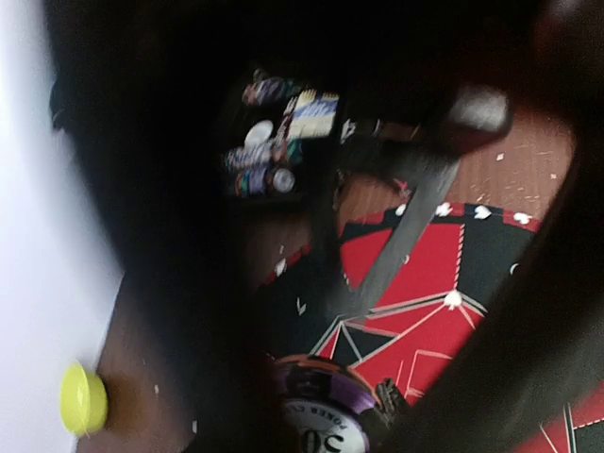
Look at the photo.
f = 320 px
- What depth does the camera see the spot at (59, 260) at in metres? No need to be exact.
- 0.38 meters.
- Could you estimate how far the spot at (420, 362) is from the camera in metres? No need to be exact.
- 0.25 meters.
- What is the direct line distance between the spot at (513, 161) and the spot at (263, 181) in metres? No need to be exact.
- 0.29 meters.
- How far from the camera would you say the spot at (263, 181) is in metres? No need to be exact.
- 0.37 meters.
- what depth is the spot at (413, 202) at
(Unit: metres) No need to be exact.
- 0.12 meters.
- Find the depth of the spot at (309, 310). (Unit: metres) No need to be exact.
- 0.32 meters.
